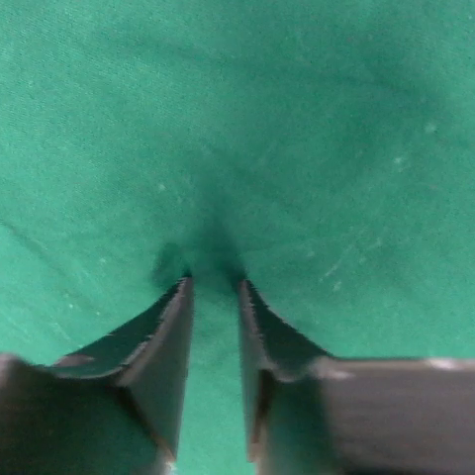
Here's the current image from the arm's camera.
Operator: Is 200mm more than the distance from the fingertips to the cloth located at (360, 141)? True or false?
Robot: true
